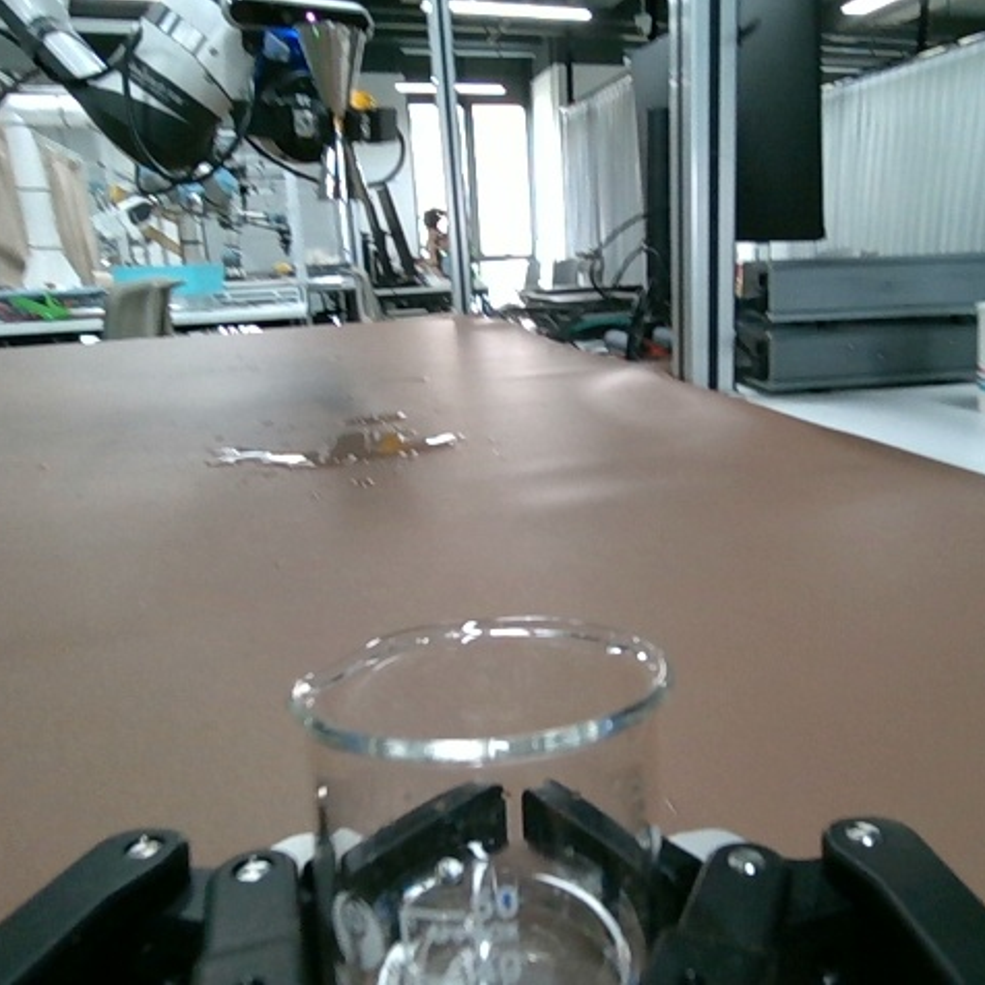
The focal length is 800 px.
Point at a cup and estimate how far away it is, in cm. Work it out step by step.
Location: (479, 741)
Edges: (317, 800), (652, 800)
Apparent span = 652 − 317 = 335 px
Actual span ≈ 4.3 cm
Distance = focal length × actual span ÷ apparent span = 800 × 4.3 ÷ 335 = 10.3 cm
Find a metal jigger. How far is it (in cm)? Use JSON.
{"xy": [332, 42], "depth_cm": 54.8}
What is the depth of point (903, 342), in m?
0.753
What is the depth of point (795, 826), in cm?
18.0
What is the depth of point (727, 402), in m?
0.649
